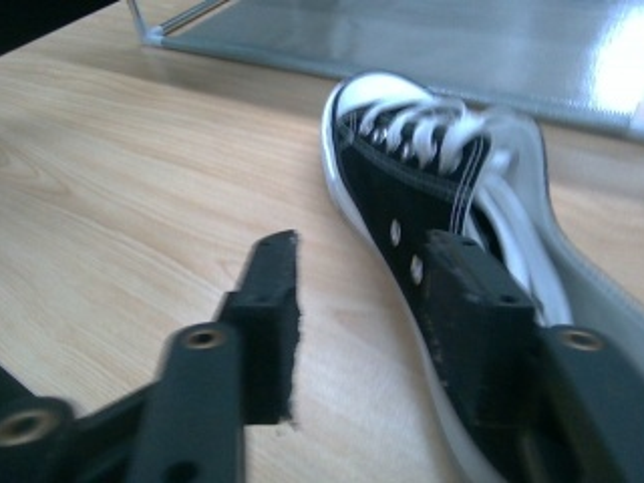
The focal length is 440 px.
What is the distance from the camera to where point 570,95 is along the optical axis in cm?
30.6

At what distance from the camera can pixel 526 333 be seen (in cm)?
7.0

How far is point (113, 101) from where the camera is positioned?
384mm

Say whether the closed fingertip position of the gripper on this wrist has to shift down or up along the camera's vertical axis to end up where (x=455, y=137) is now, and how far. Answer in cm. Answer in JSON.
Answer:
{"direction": "up", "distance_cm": 4.3}

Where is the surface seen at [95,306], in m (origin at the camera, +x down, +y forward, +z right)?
(0.034, 0.229, -0.118)

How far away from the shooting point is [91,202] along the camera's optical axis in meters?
0.290

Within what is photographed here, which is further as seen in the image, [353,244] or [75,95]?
[75,95]

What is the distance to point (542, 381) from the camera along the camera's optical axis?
6.7cm

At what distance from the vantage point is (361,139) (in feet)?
0.722

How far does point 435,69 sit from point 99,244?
28.1 cm

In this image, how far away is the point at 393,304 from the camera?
0.209 meters

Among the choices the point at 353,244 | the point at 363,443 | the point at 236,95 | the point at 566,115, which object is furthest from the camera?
the point at 236,95

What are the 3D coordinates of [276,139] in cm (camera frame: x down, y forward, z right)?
(-7.3, 31.4, -3.2)

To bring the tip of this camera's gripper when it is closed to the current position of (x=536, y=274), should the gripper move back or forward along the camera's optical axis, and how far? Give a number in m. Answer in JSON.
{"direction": "forward", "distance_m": 0.023}

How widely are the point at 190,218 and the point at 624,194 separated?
250 millimetres

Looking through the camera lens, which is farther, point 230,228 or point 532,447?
point 230,228

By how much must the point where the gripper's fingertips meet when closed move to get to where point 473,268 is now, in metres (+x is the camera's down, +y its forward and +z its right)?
(-0.001, -0.030, 0.019)

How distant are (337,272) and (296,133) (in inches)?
5.23

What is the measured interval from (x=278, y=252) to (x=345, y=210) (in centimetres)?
14.0

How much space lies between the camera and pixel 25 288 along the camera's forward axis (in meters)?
0.244

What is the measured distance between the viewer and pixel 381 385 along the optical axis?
0.599 feet

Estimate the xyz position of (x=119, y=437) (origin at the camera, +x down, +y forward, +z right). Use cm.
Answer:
(2.8, 6.3, -2.9)

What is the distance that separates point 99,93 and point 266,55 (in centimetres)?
15.6

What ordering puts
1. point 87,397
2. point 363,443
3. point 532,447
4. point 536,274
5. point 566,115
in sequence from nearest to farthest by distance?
point 532,447, point 536,274, point 363,443, point 87,397, point 566,115

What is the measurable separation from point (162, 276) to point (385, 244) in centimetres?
12.7

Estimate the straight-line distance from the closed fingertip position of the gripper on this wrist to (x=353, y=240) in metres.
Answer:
0.128

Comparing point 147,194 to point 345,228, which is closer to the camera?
point 345,228
